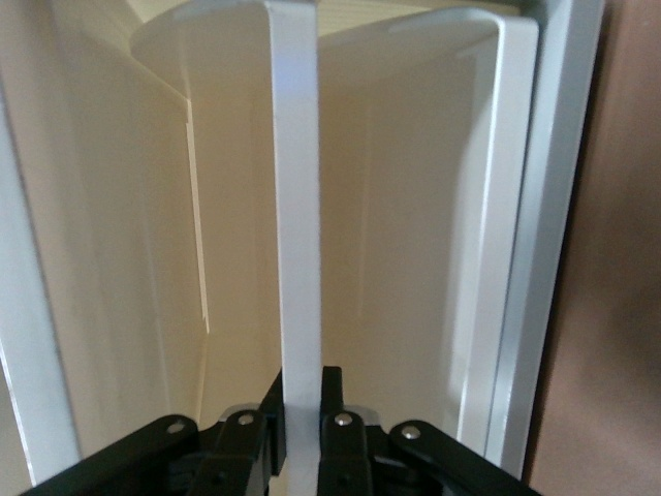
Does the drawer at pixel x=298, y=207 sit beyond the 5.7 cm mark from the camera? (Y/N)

Y.

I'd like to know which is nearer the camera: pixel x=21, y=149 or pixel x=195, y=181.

Pixel x=21, y=149.

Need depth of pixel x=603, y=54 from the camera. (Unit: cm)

11.7 cm.

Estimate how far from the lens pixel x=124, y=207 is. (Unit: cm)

16.4 cm.

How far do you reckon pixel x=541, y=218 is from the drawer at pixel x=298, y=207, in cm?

7.6 cm.

